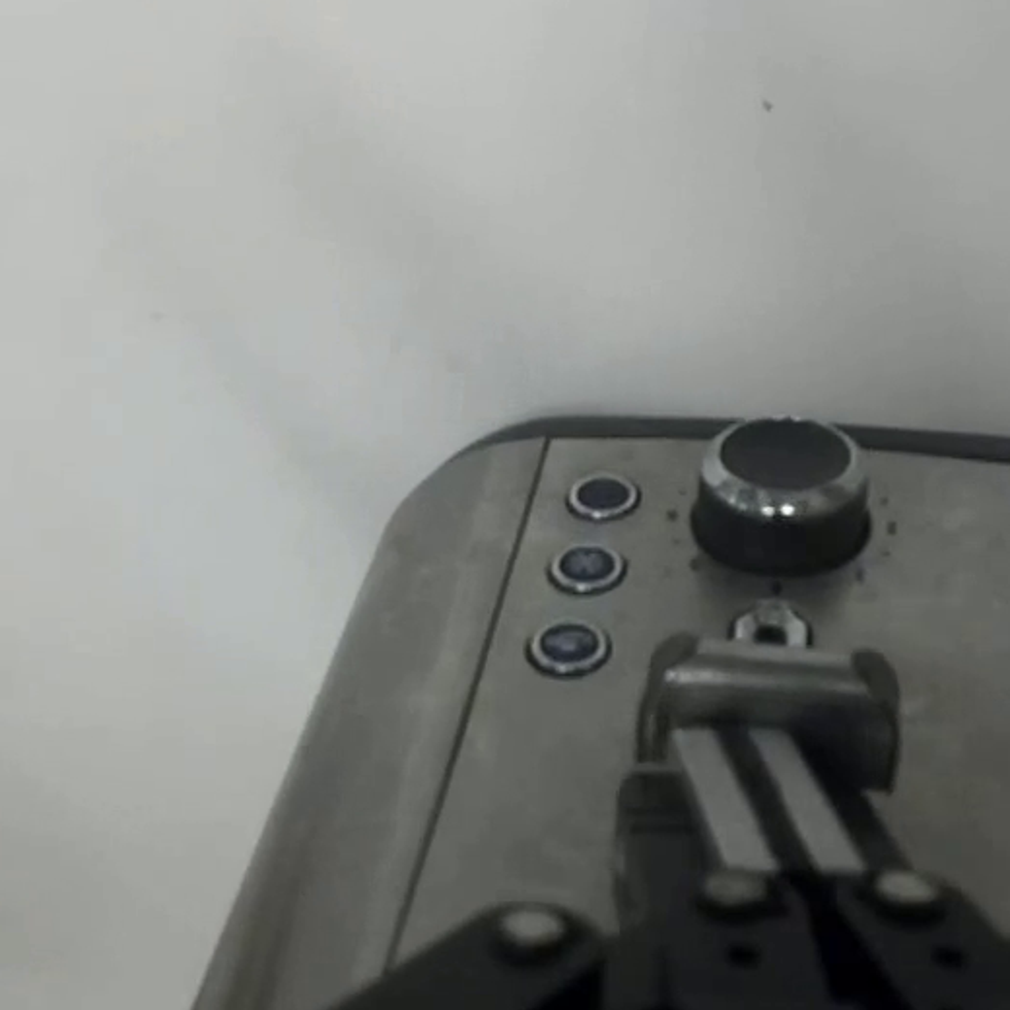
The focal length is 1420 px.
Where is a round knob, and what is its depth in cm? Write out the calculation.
Location: (779, 519)
Edge pixels: (698, 496), (867, 496)
Apparent size = 867 - 698 = 169 px
Real size ≈ 2.6 cm
Distance from the camera = focal length * real size / apparent size = 1420 * 2.6 / 169 = 21.8 cm
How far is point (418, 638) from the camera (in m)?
0.226
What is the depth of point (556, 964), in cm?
11.6
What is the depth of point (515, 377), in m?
0.278
